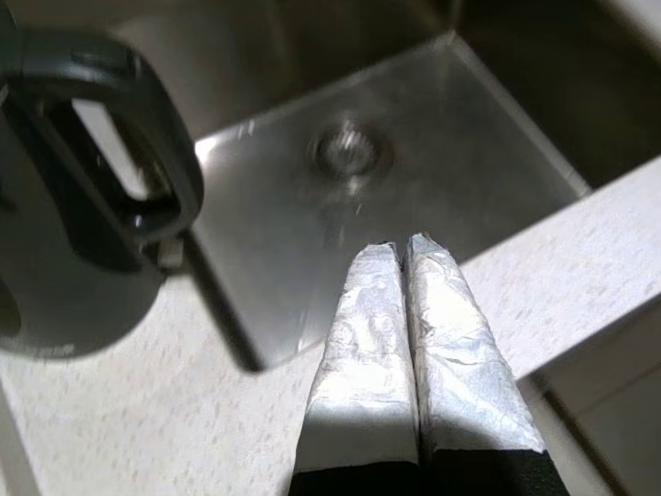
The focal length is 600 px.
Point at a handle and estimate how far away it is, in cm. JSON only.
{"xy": [79, 67], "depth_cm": 27.6}
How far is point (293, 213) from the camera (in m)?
0.73
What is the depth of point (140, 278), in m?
0.43
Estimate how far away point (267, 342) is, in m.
0.67
